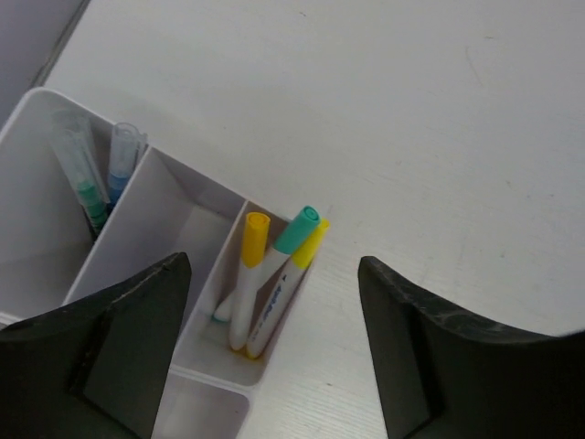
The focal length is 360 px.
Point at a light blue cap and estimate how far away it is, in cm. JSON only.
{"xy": [307, 219], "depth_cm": 18.6}
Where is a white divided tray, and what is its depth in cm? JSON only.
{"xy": [171, 209], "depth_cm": 23.5}
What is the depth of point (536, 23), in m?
0.314
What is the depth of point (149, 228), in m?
0.207
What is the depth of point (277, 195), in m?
0.285
